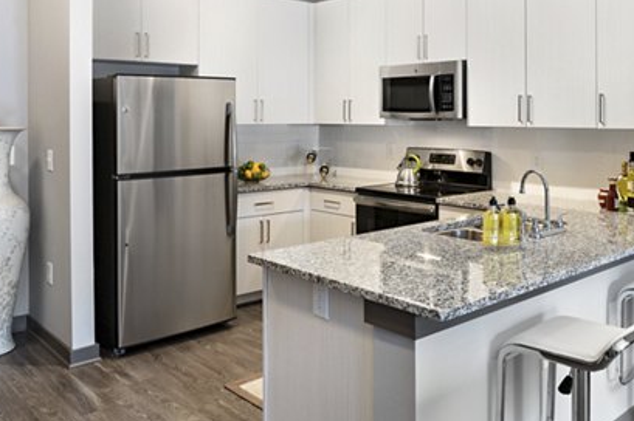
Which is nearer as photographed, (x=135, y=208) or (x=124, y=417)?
(x=124, y=417)

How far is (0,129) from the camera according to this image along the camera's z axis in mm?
3775

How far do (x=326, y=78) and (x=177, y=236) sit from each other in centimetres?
190

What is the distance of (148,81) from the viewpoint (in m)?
3.81

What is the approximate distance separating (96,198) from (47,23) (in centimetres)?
106

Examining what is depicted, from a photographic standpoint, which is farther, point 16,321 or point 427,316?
point 16,321

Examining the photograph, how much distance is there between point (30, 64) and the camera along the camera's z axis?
4.17 m

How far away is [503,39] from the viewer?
3.92 meters

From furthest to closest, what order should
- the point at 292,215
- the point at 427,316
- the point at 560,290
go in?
the point at 292,215, the point at 560,290, the point at 427,316

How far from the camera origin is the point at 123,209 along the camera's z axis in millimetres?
3807

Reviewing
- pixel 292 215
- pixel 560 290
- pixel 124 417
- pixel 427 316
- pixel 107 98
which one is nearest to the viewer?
pixel 427 316

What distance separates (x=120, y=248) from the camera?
150 inches

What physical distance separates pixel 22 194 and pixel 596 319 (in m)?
3.47

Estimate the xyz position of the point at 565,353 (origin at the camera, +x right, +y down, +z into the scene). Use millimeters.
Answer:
(714, 413, 1880)

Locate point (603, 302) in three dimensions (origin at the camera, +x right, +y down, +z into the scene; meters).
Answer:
(1.19, 0.38, 2.70)

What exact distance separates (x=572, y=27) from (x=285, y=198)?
2.35 meters

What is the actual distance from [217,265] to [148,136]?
95 cm

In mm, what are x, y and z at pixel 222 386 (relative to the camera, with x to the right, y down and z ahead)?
(-487, 908, 3449)

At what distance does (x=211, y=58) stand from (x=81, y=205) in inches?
61.5

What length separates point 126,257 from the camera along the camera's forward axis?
151 inches

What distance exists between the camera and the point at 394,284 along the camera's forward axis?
199 centimetres

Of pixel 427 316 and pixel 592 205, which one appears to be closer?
pixel 427 316

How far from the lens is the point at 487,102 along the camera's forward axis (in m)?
4.07
